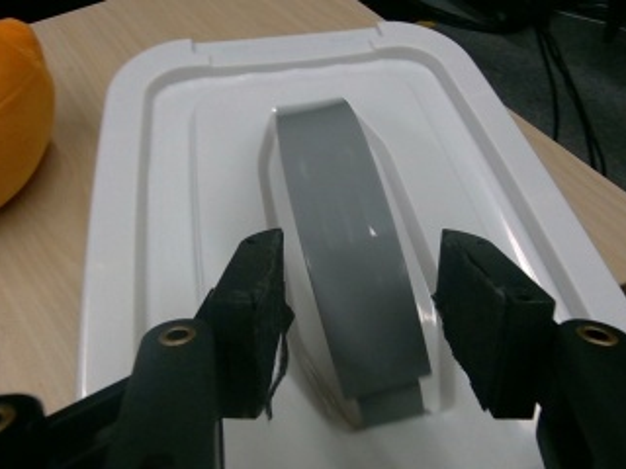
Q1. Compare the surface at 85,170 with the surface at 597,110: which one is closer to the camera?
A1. surface at 85,170

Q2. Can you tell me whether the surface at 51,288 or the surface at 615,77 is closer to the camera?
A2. surface at 51,288

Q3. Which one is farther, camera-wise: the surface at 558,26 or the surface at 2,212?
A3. surface at 558,26

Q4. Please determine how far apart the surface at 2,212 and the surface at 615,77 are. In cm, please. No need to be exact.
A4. 178

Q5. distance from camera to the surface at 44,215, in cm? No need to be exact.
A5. 31

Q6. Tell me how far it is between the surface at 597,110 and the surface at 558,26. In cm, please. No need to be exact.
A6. 47

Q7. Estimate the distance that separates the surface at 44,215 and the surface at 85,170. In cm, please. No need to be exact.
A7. 5

